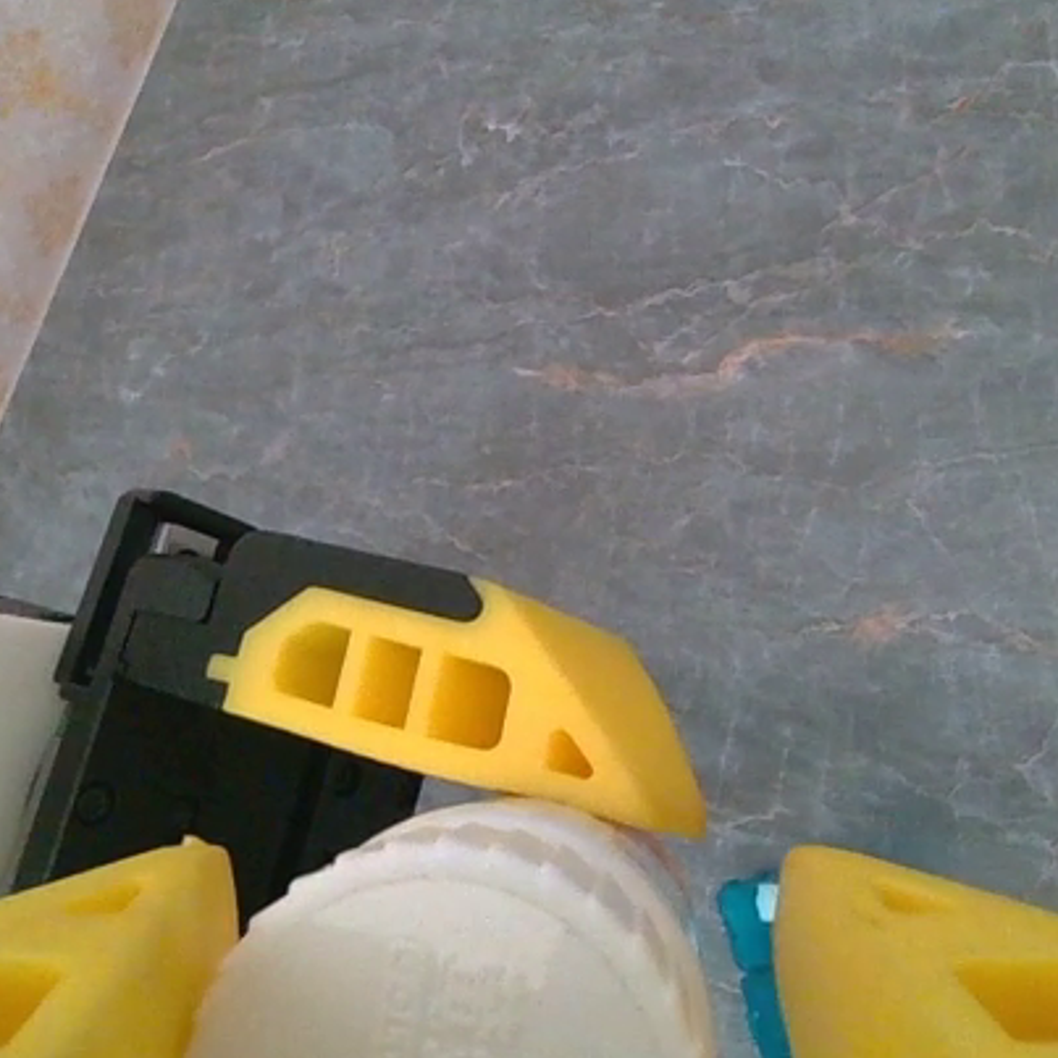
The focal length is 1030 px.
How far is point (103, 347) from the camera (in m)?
0.61
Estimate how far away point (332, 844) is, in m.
0.18
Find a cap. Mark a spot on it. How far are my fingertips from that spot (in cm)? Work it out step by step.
Where the fingertips would meet: pixel (510, 894), depth ≈ 9.3 cm
Cap: pixel (444, 977), depth ≈ 8.2 cm
Forward = object depth - fingertip depth = 8.2 - 9.3 = -1.1 cm
Right of the fingertips ≈ -0.5 cm
Down from the fingertips ≈ 0.2 cm
Distance = √(forward² + right² + down²) = √((-1.1)² + (-0.5)² + 0.2²) = 1.2 cm
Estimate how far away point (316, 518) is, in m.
0.50
